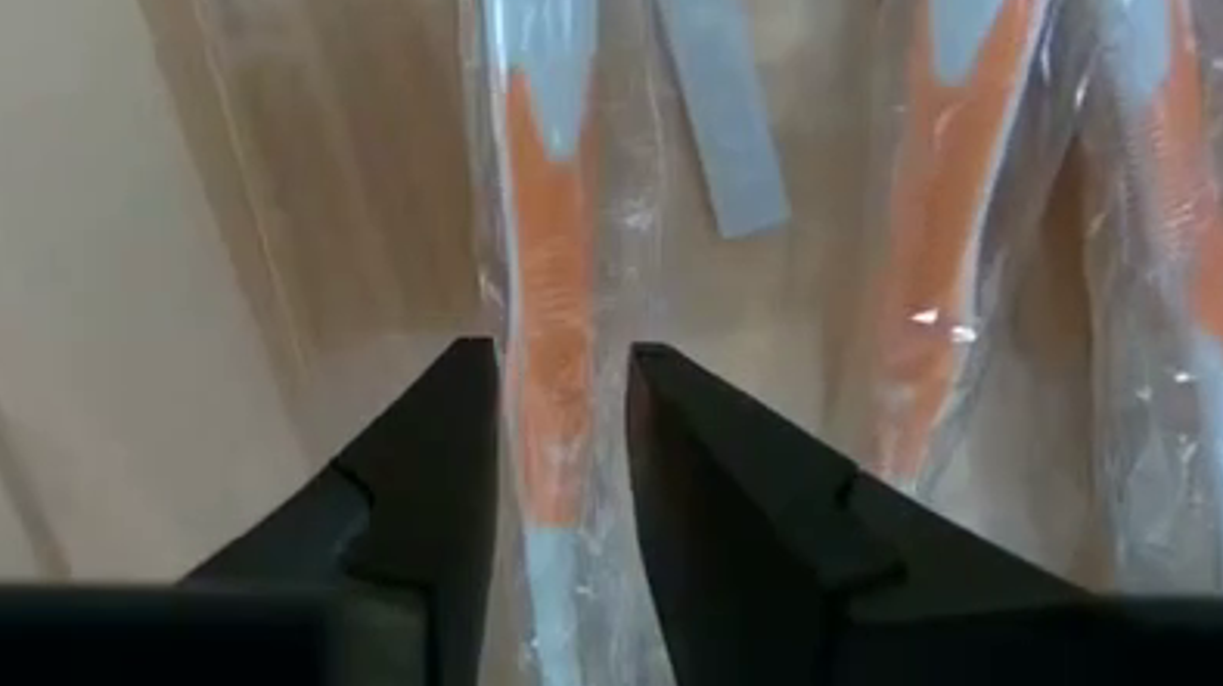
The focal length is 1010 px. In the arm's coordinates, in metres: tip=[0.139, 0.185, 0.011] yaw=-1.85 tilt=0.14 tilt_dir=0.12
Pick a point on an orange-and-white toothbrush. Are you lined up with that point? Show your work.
Orange-and-white toothbrush: pixel (544, 178)
Going straight down, the gripper lands at: (562, 332)
Error right in the picture ≈ -0.002 m
Error up in the picture ≈ 0.019 m
Picture right, in the arm's axes = (cos(yaw), sin(yaw)) = (cos(-1.85), sin(-1.85)) = (-0.276, -0.961)
Picture up, in the arm's axes = (-sin(yaw), cos(yaw)) = (0.961, -0.276)
Move = error right · picture right + error up · picture up = -0.002 · (-0.276, -0.961) + 0.019 · (0.961, -0.276) = (0.019, -0.003) m
Goal = tip + move = (0.139, 0.185) + (0.019, -0.003) = (0.158, 0.182) m
Distance to move = √(0.019² + (-0.003)²) = 0.019 m
Lined up (within 0.02 m)? 0.019 < 0.02, so yes
